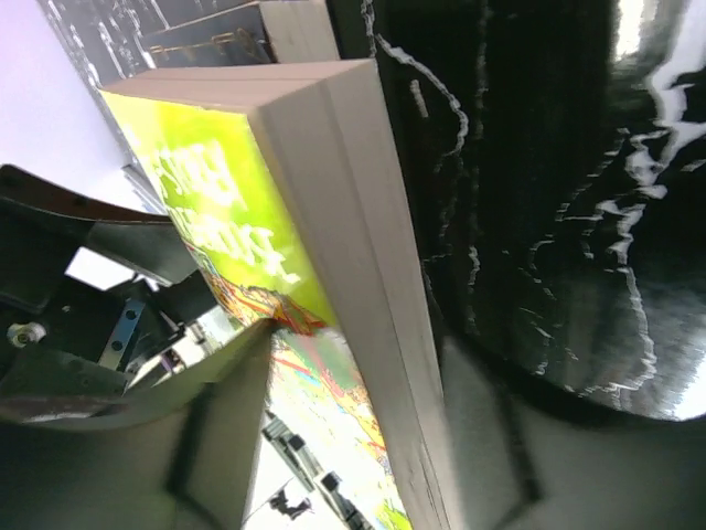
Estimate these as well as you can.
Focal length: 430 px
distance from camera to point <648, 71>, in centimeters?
8.1 centimeters
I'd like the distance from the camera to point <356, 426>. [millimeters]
150 millimeters
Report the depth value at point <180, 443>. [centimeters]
6.9 centimeters
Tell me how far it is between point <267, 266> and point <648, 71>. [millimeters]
93 millimeters
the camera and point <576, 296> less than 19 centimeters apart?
yes
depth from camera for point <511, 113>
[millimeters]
108 millimeters
